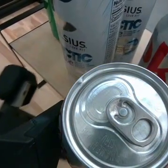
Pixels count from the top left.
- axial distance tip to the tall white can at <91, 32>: 1.9 centimetres.
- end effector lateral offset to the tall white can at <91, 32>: Left by 2.0 centimetres.
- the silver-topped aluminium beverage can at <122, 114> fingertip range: 3.9 centimetres.
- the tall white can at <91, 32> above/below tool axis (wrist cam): Up by 5.1 centimetres.
